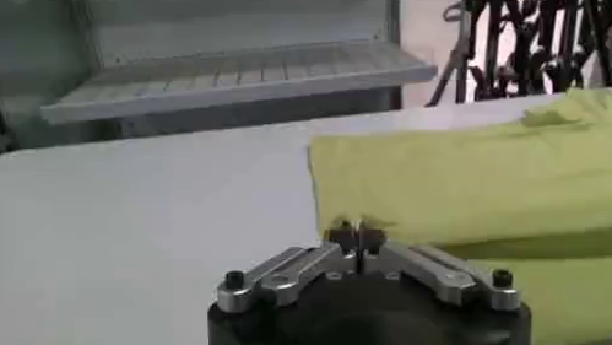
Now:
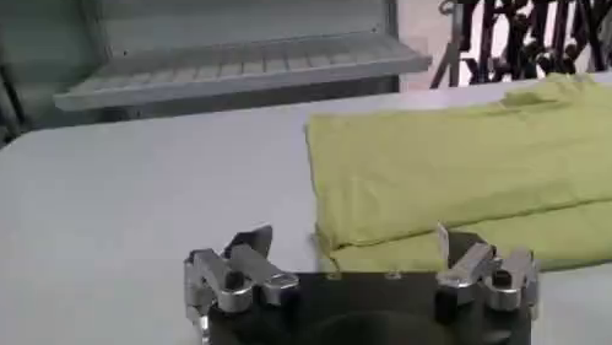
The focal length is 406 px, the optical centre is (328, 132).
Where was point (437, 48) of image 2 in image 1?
[442, 57]
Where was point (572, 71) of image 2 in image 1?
[581, 80]
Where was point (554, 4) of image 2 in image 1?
[562, 11]
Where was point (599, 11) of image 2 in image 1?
[606, 19]
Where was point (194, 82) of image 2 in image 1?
[188, 93]
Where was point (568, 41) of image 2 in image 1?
[575, 49]
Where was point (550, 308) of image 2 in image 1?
out of view
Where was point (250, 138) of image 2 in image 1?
[247, 162]
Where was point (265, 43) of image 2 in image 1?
[263, 51]
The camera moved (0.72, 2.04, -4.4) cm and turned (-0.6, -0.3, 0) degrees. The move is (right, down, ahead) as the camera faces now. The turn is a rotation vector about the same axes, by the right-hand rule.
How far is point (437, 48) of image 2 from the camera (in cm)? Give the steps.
Same point in image 1: (442, 57)
Lens distortion: small
Without the rotation = (442, 57) rotated by (0.6, 0.3, 0) degrees = (445, 52)
Parallax in x = 445 − 437 = 8 px, too small to triangulate
Depth by eye ≈ 137.9 cm
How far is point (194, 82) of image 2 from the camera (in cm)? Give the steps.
Same point in image 1: (188, 93)
Lens distortion: small
Without the rotation = (188, 93) rotated by (0.6, 0.3, 0) degrees = (190, 89)
Parallax in y = 89 − 82 = 7 px, too small to triangulate
Depth by eye ≈ 95.2 cm
